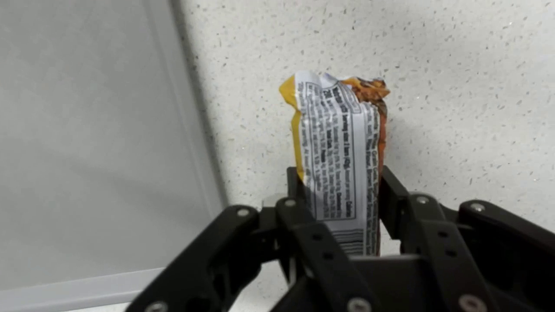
Q1. camera to the spot at 135,210 distance pls
A1. about 25.6 centimeters

Q2. Relative to the camera, is the spot at 375,67 farther off than the silvery-white wrapped bar at pixel 332,134? (yes/no)
A2. yes

Q3. I want to know how far the spot at 177,40 is from the silvery-white wrapped bar at pixel 332,134.
A3. about 12.7 centimeters

